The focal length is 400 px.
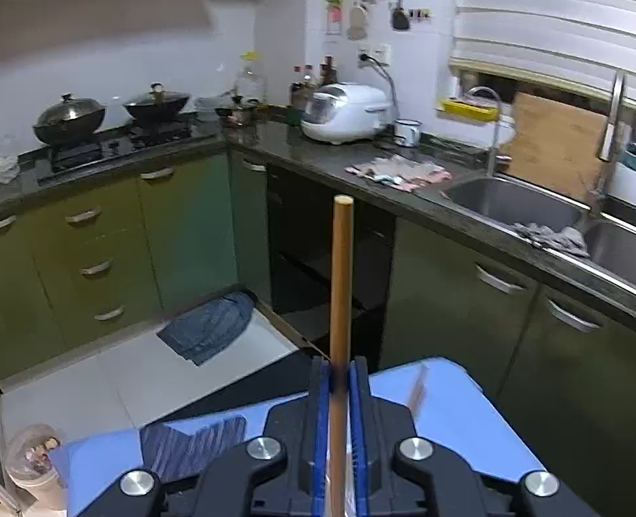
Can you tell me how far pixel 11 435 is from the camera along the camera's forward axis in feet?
3.713

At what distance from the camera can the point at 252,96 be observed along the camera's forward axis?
2007 mm

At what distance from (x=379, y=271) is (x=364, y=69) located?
0.997m

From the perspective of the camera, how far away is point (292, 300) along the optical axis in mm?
1606

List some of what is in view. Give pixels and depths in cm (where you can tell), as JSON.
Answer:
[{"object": "wooden chopstick", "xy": [341, 294], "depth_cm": 13.7}, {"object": "double sink", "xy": [589, 235]}]

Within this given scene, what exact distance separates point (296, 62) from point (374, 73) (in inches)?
17.24

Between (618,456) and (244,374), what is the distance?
4.346 ft

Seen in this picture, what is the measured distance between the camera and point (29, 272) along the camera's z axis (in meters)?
1.228

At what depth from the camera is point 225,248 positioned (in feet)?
5.972

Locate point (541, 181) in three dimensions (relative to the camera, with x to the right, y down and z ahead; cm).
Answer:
(69.5, -24.7, 111.1)

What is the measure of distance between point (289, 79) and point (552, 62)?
4.100ft

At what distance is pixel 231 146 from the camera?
1.572 metres

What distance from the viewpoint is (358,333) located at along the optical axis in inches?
51.80

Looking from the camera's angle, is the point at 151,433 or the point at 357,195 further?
the point at 357,195

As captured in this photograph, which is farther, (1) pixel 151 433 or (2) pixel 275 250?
(2) pixel 275 250

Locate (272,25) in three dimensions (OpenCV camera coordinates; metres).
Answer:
(-0.250, -1.221, 1.863)

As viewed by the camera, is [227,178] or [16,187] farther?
[227,178]

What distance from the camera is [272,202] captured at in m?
1.466
